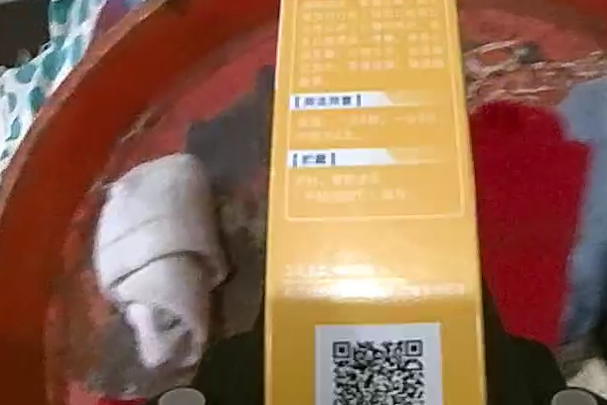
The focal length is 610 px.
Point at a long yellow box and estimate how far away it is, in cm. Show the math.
Location: (373, 256)
Endpoints: (270, 218), (475, 211)
Apparent span = √((475 − 270)² + (218 − 211)²) = 205 px
Actual span ≈ 2.9 cm
Distance from the camera = focal length × actual span / apparent span = 610 × 2.9 / 205 = 8.6 cm
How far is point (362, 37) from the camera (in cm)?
9.8
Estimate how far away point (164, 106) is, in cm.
25.4
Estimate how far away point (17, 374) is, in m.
0.188
